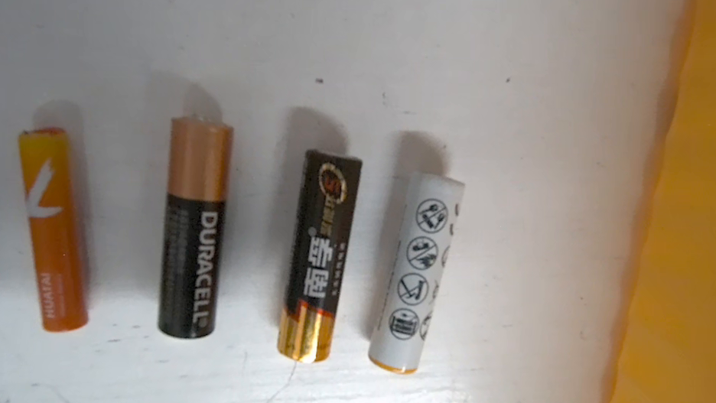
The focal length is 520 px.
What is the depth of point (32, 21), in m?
0.111
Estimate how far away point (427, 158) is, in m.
0.133
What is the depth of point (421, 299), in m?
0.128
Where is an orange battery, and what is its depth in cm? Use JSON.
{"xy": [44, 144], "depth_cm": 11.0}
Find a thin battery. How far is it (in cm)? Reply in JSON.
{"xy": [330, 172], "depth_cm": 11.7}
